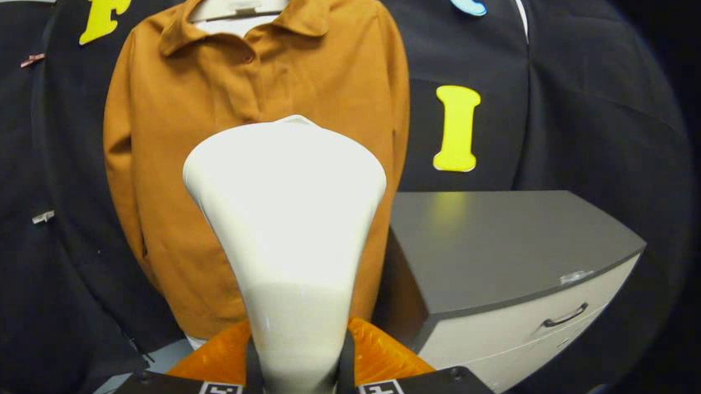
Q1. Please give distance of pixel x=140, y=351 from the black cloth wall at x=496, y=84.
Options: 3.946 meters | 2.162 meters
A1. 2.162 meters

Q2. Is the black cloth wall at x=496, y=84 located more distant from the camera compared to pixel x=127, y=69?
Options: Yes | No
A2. Yes

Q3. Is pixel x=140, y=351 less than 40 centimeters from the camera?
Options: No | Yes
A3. No

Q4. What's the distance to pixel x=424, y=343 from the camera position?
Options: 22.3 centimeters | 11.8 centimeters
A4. 22.3 centimeters

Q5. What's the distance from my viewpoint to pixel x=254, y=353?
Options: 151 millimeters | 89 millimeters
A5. 89 millimeters

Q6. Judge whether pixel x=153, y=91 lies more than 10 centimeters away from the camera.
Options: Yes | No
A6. Yes

